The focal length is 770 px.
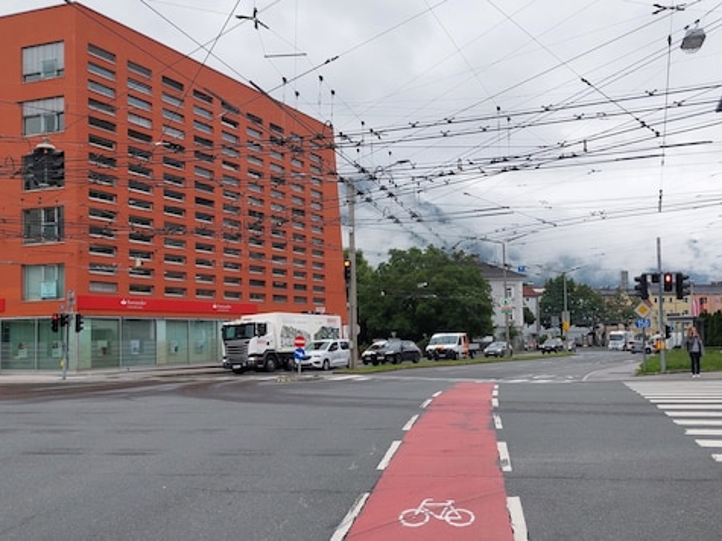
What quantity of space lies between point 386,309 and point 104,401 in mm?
58812

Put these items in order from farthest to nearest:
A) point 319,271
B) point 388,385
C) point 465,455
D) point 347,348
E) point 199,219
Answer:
point 319,271 → point 199,219 → point 347,348 → point 388,385 → point 465,455

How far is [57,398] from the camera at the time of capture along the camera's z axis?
22.8m

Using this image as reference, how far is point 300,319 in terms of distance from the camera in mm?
43731

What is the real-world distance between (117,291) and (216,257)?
9.71 meters

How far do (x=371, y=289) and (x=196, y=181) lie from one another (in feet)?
107

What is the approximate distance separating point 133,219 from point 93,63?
30.7 ft

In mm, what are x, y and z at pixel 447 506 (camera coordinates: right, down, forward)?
(799, 2178, 7019)

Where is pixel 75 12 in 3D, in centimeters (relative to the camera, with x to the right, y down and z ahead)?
(-1608, -1452, 4403)

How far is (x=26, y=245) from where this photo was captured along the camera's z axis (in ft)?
148

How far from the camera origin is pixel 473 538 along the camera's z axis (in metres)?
5.95

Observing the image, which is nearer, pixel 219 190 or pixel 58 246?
pixel 58 246

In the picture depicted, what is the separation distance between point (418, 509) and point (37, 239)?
1679 inches

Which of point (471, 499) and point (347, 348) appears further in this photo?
point (347, 348)

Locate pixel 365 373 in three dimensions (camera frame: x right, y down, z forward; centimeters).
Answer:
(21, 461, 3444)

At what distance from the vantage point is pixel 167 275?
51.0 metres

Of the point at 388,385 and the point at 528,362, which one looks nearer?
the point at 388,385

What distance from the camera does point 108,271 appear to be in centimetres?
4597

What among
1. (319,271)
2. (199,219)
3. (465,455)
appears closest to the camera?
(465,455)

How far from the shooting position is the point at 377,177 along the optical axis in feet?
76.5

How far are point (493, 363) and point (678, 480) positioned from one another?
121 feet

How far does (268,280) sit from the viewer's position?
198 ft

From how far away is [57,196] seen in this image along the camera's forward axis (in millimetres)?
44179
